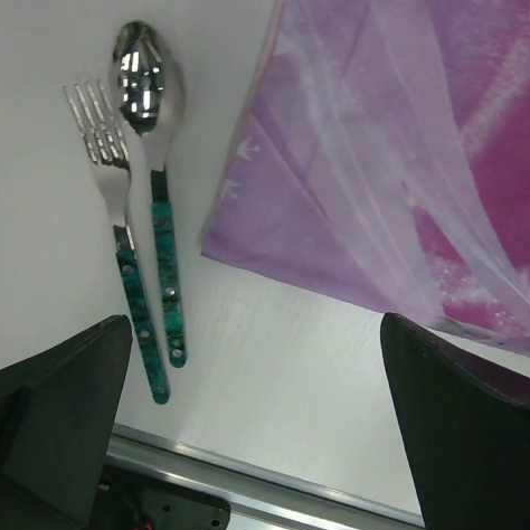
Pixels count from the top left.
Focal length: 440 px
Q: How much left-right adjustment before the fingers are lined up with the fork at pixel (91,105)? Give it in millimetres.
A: Left 99 millimetres
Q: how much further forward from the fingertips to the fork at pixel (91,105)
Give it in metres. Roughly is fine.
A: About 0.16 metres
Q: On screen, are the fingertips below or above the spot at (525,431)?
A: Above
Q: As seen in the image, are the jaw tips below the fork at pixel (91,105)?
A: Yes
